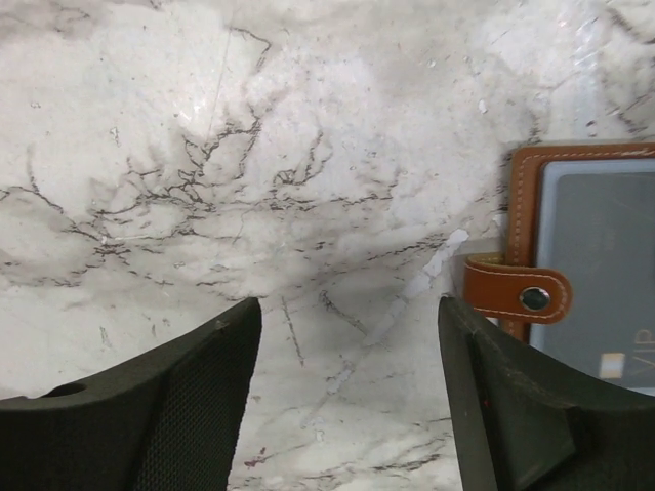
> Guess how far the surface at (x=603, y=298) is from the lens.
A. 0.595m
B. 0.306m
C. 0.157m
C. 0.157m
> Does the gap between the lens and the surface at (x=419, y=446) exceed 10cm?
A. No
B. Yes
B. Yes
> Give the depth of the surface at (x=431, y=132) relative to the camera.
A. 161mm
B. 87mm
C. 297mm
A. 161mm
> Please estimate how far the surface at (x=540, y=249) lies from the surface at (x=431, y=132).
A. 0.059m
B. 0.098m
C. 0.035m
A. 0.059m
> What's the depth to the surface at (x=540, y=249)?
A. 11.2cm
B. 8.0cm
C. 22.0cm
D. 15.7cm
D. 15.7cm
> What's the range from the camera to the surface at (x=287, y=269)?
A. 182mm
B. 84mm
A. 182mm
